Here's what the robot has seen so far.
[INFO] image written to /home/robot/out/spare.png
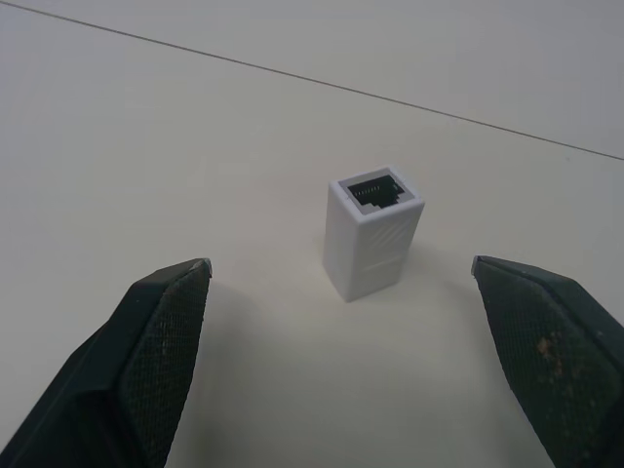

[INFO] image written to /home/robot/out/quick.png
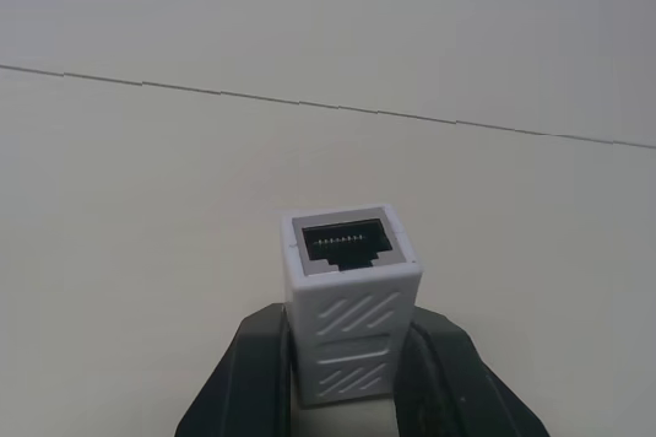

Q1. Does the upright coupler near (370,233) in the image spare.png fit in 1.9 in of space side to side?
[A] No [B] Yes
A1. B

